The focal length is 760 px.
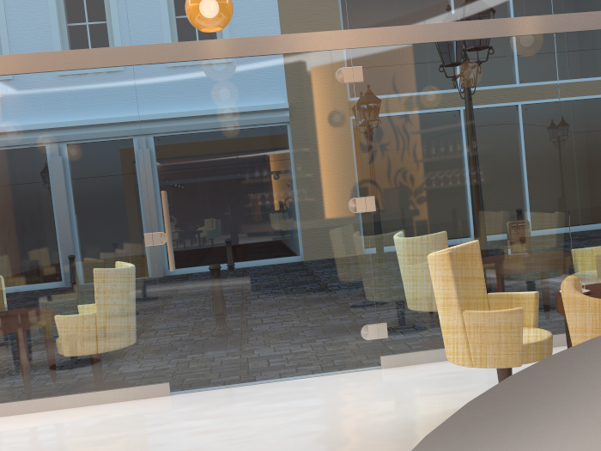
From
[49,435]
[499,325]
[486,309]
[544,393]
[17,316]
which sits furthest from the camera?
[17,316]

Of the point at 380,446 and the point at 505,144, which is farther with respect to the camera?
the point at 505,144

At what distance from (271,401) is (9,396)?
2007mm

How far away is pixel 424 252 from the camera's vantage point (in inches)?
234

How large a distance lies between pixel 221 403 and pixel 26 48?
9.66 ft

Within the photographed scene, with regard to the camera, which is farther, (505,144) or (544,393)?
(505,144)

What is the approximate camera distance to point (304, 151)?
5.86m

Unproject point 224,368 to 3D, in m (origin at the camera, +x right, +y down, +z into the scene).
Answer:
(-0.58, 1.10, 5.86)

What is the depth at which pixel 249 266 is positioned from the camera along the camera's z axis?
19.2ft

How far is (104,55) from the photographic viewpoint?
5.73 m

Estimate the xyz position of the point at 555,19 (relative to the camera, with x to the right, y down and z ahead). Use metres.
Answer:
(2.02, -1.63, 5.97)

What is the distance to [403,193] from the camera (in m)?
5.93

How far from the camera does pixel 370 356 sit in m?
5.94

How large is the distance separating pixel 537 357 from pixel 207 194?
109 inches

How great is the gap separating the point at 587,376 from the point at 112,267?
16.8ft

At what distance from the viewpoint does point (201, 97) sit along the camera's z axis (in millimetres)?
5800

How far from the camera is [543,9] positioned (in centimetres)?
597

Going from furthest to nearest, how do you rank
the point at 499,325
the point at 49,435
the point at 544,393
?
the point at 49,435 → the point at 499,325 → the point at 544,393

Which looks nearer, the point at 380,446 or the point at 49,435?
the point at 380,446

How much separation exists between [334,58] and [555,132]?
1.86m

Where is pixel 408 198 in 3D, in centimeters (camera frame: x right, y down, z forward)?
(84, -21, 593)

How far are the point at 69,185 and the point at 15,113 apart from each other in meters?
0.64

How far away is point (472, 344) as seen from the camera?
419cm
